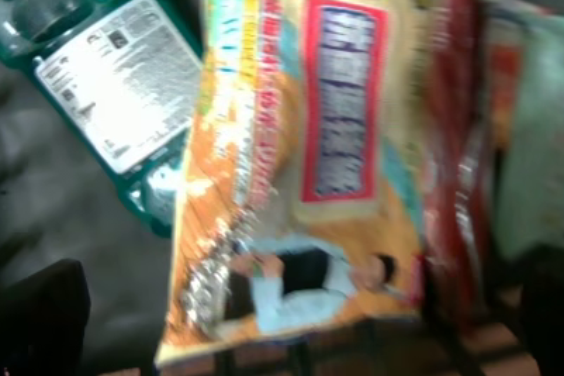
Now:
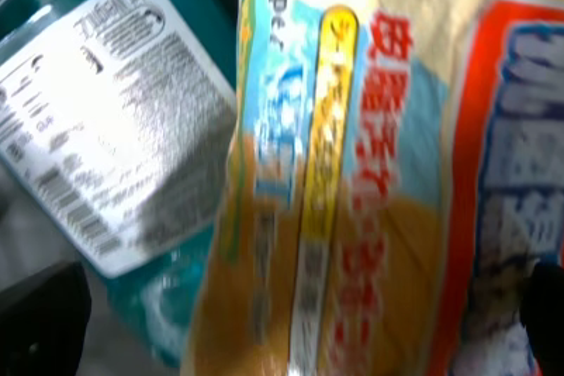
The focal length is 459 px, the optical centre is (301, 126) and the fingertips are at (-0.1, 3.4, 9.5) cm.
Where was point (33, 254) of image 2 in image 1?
[42, 199]
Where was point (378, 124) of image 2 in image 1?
[271, 42]
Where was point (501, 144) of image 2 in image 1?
[326, 60]
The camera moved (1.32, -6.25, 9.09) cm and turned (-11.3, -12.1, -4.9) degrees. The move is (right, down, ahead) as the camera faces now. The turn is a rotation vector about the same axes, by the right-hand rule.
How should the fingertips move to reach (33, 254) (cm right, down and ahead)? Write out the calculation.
In image 1: (42, 199)
Lens distortion: small
With the camera's turn undone = (42, 199) rotated by (11.3, 12.1, 4.9) degrees = (158, 89)
Parallax in y = 89 - 254 = -165 px
Pixels from centre = 89 - 126 = -37 px
Depth = (focal length * move down - pixels from centre * move ahead) / parallax = (459 * (-6.25) - (-37) * 9.09) / (-165) = (-2868.75 - (-336.33)) / (-165) = -2532.42 / (-165) = 15.3 cm
Right of the camera: about -9.1 cm
Down from the camera: about 4.3 cm
From the fingertips = (right, down, depth) - fingertips = (-9.1, 4.3, 15.3) - (-0.1, 3.4, 9.5) = (-9.0, 0.9, 5.8) cm
Would closing now pinch that exact spot? no
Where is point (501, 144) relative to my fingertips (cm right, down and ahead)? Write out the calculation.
In image 1: (326, 60)
Lens distortion: small
With the camera's turn undone = (326, 60) rotated by (11.3, 12.1, 4.9) degrees = (440, -34)
Parallax in y = -34 - 144 = -178 px
Pixels from centre = -34 - 126 = -160 px
Depth = (focal length * move down - pixels from centre * move ahead) / parallax = (459 * (-6.25) - (-160) * 9.09) / (-178) = (-2868.75 - (-1454.4)) / (-178) = -1414.35 / (-178) = 7.9 cm
Right of the camera = (x - centre x) * depth / focal length = (501 - 301) * 7.9 / 459 = 3.4 cm
Down from the camera = (y - centre y) * depth / focal length = (144 - 126) * 7.9 / 459 = 0.3 cm
From the fingertips = (right, down, depth) - fingertips = (3.4, 0.3, 7.9) - (-0.1, 3.4, 9.5) = (3.5, -3.1, -1.6) cm
Would closing now pinch that exact spot? no
